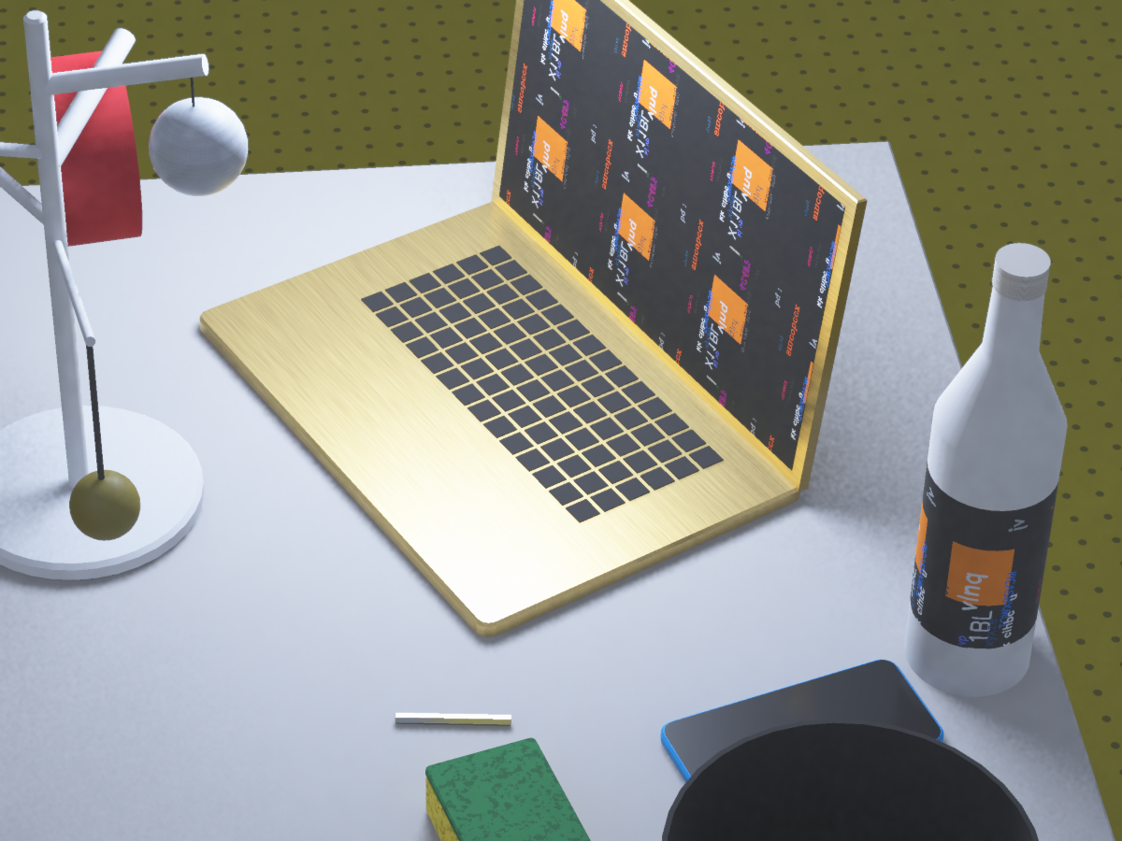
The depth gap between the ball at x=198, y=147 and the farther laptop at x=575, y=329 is 1 ft.
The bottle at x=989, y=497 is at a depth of 6 ft.
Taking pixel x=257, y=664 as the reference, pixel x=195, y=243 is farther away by 1 ft.
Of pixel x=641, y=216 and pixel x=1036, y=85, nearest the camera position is pixel x=641, y=216.
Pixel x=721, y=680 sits 7 ft from the camera.
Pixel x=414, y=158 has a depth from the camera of 13 ft.
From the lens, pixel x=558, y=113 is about 7 ft away.
